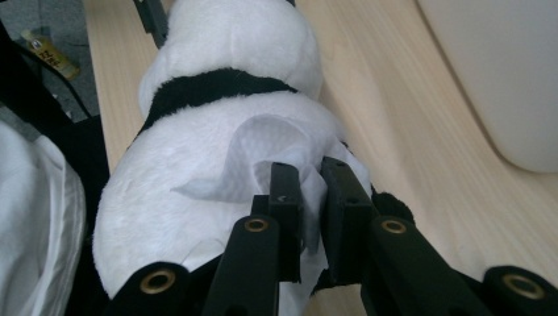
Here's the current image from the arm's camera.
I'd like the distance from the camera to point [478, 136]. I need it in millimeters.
255 millimeters

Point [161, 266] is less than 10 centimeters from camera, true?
yes

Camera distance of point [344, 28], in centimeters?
30.6 centimeters

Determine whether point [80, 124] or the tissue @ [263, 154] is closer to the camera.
the tissue @ [263, 154]

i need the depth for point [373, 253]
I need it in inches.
2.6 inches

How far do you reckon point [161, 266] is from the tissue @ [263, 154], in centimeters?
6.2 centimeters

